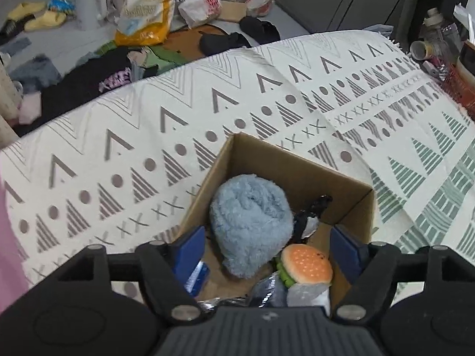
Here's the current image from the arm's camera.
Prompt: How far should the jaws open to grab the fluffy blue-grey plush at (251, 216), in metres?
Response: 0.073 metres.

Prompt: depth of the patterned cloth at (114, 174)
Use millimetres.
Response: 302 millimetres.

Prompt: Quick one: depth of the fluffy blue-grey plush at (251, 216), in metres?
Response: 0.244 metres.

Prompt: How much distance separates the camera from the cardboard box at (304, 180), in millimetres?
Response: 280 millimetres.

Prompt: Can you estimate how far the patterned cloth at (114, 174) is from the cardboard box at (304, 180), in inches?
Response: 8.7 inches.

